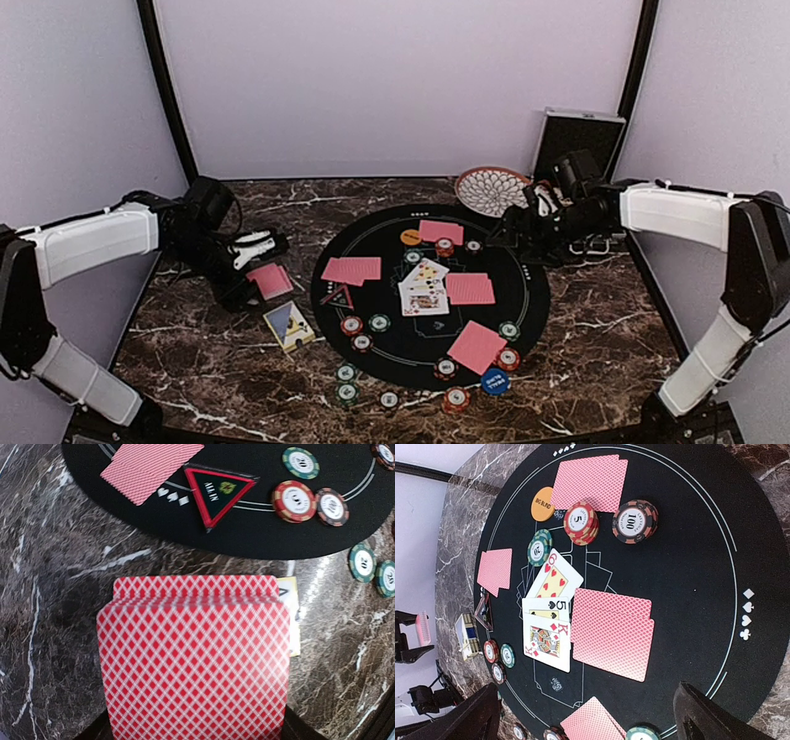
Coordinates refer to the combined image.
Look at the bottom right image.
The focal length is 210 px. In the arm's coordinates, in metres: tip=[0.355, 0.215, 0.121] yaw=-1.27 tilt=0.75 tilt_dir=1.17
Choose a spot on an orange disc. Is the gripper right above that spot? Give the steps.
Orange disc: pixel (543, 503)
Going straight down, the gripper lands at: (655, 649)
Error right in the picture ≈ -0.143 m
Error up in the picture ≈ 0.171 m
Picture right, in the arm's axes = (cos(yaw), sin(yaw)) = (cos(-1.27), sin(-1.27)) = (0.296, -0.955)
Picture up, in the arm's axes = (-sin(yaw), cos(yaw)) = (0.955, 0.296)
Move = error right * picture right + error up * picture up = -0.143 * (0.296, -0.955) + 0.171 * (0.955, 0.296) = (0.121, 0.187) m
Goal = tip + move = (0.355, 0.215) + (0.121, 0.187) = (0.476, 0.402) m
Distance to move = sqrt(0.121^2 + 0.187^2) = 0.223 m
Lined up (within 0.02 m)? 0.223 >= 0.02, so no
